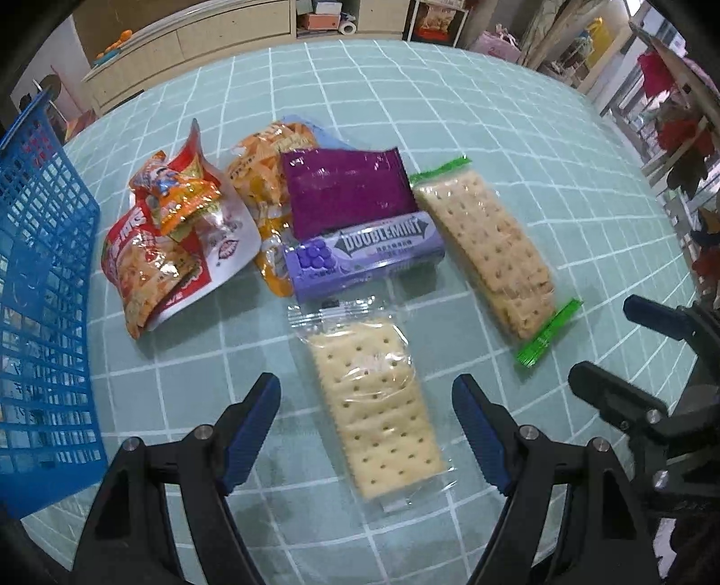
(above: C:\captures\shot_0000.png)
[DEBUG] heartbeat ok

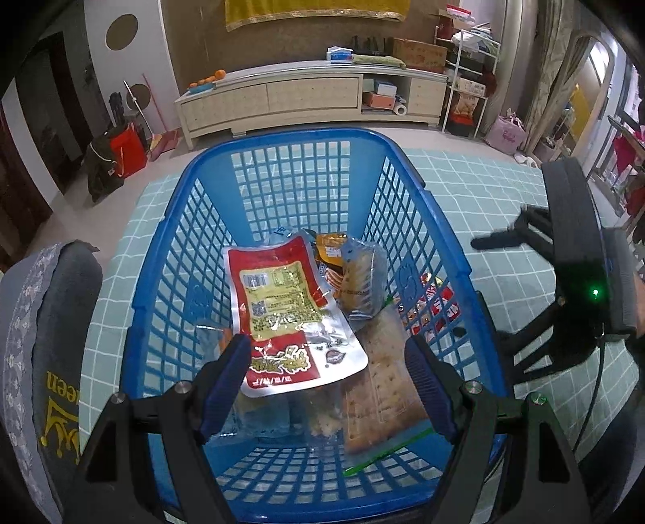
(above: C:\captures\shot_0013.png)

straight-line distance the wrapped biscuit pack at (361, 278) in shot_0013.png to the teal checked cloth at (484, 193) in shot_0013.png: 12.0in
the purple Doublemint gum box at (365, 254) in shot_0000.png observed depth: 5.0in
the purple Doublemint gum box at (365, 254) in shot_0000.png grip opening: 1.1in
